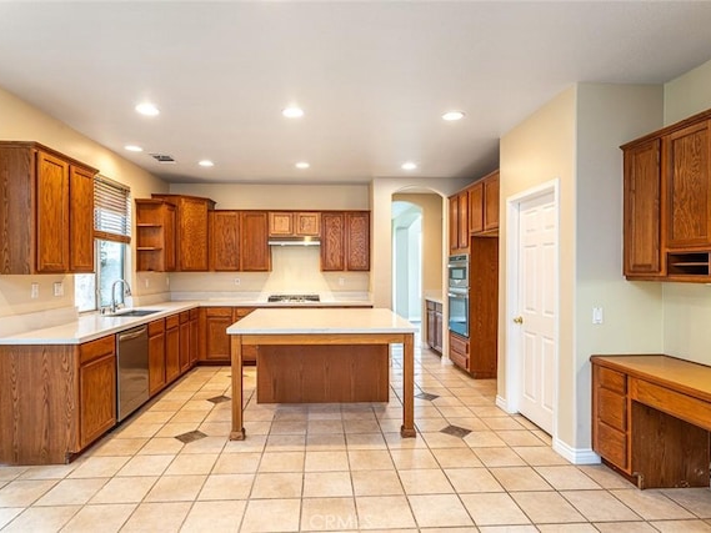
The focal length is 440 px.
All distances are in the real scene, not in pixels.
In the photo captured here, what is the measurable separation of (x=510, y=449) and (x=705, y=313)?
5.23ft

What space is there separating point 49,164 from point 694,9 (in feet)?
13.4

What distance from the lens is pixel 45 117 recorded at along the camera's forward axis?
11.7ft

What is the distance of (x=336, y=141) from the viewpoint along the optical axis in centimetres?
447

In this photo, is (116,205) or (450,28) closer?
(450,28)

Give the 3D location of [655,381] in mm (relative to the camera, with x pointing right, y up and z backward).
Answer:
(1736, -667, -2593)

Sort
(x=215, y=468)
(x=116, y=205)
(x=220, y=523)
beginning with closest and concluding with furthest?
(x=220, y=523)
(x=215, y=468)
(x=116, y=205)

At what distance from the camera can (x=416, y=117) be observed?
12.5 feet

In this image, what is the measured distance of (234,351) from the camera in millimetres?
3458

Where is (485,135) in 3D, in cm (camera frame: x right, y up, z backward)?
(127, 129, -434)

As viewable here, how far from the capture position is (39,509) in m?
2.45

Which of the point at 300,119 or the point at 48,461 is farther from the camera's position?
the point at 300,119

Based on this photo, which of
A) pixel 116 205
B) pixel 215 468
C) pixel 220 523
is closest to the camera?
pixel 220 523

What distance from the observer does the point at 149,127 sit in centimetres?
400

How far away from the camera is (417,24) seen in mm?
2342

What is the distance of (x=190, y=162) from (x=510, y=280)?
13.1 ft

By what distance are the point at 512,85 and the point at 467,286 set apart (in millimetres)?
2742

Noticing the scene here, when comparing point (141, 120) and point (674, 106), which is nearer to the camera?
point (674, 106)

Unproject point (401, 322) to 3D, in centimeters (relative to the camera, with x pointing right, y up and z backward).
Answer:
(40, -49, -379)

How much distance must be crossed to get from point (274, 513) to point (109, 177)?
403 centimetres

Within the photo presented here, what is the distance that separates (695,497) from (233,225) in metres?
5.66

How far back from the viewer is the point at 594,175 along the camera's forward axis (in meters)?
3.15

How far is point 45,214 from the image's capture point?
3089 millimetres
